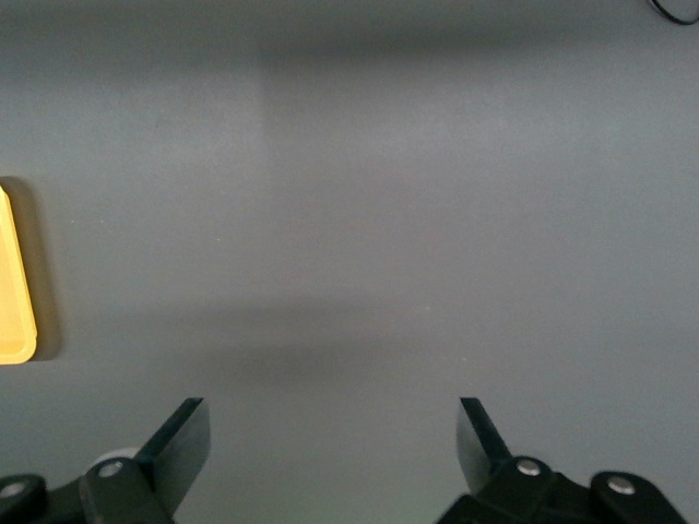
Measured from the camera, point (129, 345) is 587 millimetres away.
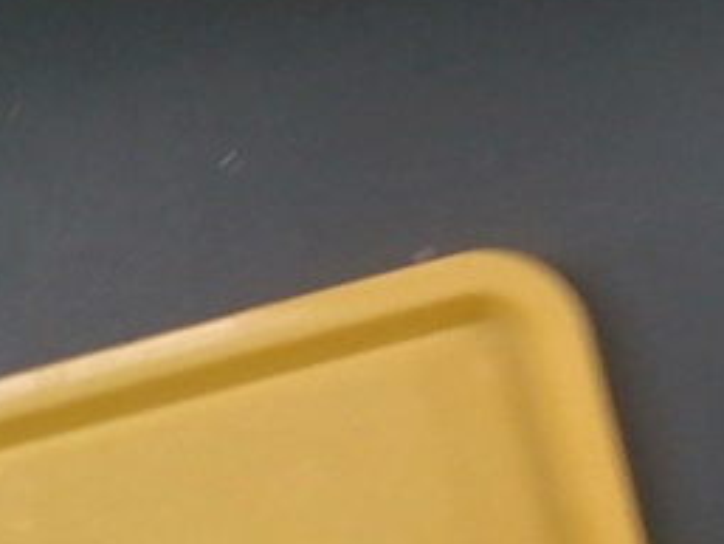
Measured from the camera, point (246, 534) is 409 millimetres away.
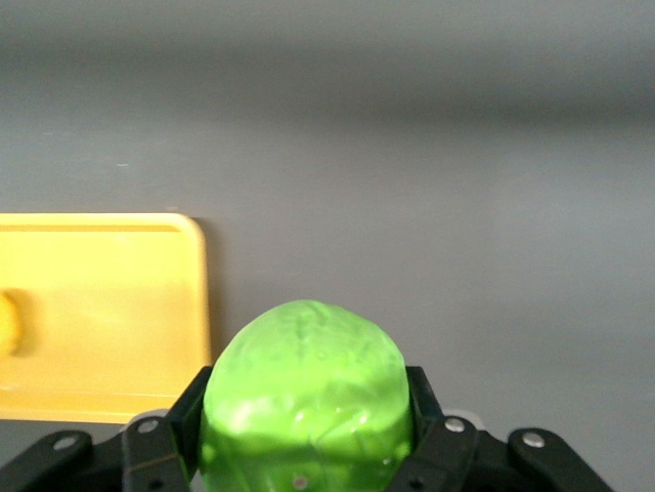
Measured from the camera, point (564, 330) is 459 millimetres away.
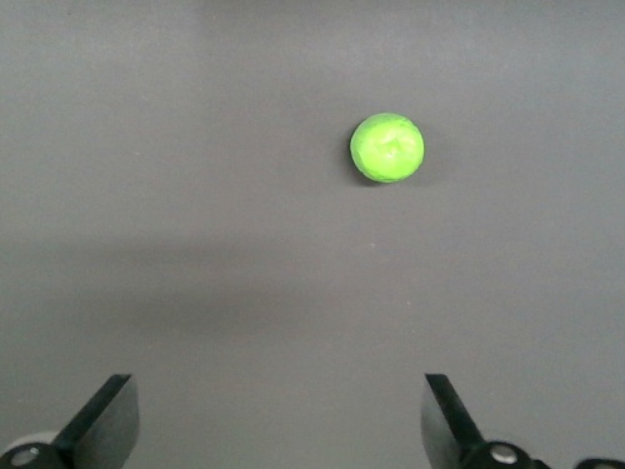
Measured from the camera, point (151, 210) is 555 millimetres away.
